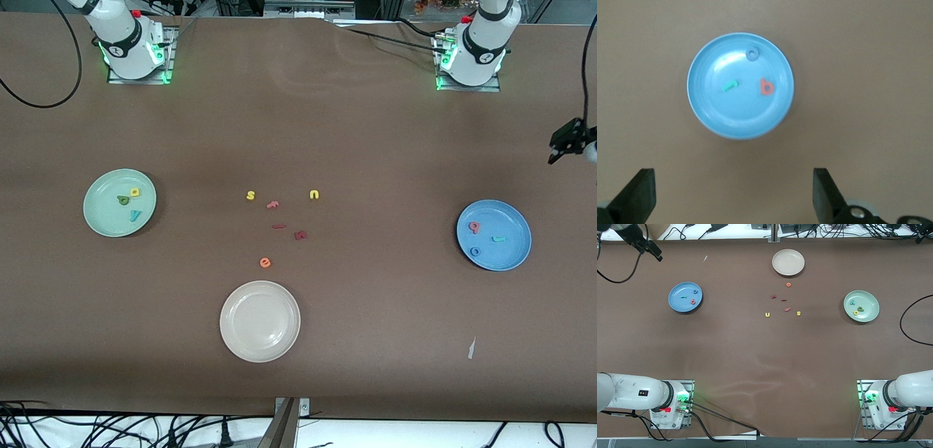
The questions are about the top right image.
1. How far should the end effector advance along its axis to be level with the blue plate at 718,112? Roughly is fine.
around 35 cm
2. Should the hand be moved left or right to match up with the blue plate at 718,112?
left
